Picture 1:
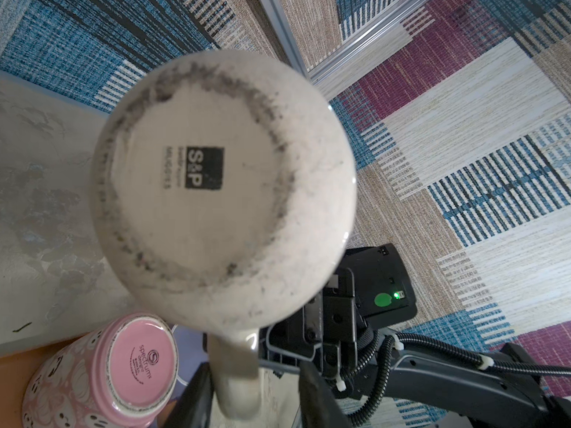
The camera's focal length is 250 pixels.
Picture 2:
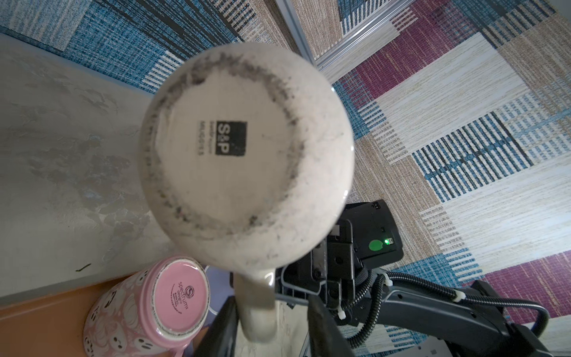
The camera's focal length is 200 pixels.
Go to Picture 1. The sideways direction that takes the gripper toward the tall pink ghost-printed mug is left.
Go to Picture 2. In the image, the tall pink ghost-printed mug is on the left.
